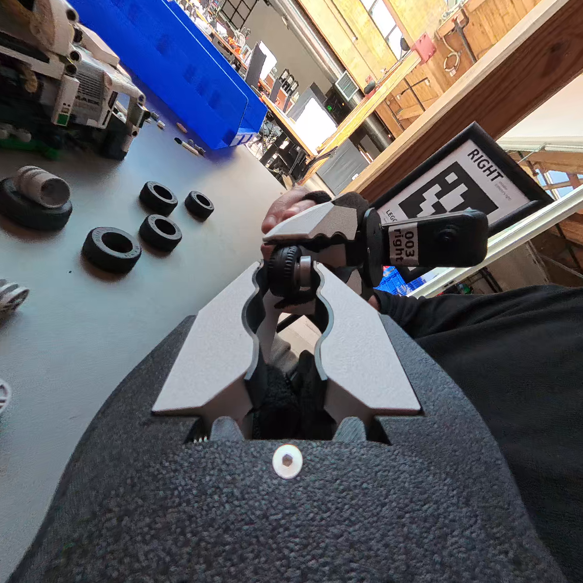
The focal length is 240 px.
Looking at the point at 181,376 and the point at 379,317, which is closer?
the point at 181,376

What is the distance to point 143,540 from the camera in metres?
0.04

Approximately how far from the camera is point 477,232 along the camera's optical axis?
0.601ft

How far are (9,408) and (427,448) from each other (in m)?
0.15

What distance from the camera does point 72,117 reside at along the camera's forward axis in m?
0.17

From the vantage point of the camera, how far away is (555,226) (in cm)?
480.1

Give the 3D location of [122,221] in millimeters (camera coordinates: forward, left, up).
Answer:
(191, 132, 54)

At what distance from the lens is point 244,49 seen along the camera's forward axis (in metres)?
3.96

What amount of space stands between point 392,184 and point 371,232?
677mm

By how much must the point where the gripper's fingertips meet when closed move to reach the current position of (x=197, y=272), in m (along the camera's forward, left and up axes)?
(0.065, 0.084, 0.002)

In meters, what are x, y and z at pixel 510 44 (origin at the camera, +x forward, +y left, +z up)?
(0.601, -0.538, 0.607)

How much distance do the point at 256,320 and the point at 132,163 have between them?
246 millimetres

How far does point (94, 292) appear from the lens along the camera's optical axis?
144 millimetres

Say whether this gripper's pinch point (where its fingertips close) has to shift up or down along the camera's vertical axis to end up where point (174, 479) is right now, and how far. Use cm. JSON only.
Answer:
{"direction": "down", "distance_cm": 5.1}

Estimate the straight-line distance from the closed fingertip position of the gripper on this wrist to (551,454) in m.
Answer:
0.25

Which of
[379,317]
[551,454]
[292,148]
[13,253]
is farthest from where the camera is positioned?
[292,148]

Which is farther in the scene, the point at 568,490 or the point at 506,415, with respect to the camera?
the point at 506,415

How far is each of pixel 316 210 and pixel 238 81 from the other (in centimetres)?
56.2

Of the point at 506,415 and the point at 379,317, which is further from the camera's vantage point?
the point at 506,415

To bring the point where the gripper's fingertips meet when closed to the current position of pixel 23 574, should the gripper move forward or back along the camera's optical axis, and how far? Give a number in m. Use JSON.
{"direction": "back", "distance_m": 0.113}

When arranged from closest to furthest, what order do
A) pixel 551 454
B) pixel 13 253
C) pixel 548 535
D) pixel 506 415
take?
1. pixel 13 253
2. pixel 548 535
3. pixel 551 454
4. pixel 506 415

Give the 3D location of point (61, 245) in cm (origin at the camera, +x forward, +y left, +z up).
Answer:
(14.7, 13.8, 2.8)

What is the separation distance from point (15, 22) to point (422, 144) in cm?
83.5

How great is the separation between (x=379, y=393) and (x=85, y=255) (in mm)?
180

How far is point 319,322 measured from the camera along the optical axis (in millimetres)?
108

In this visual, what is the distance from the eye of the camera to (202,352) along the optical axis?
79mm

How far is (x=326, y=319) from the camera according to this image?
3.89 inches
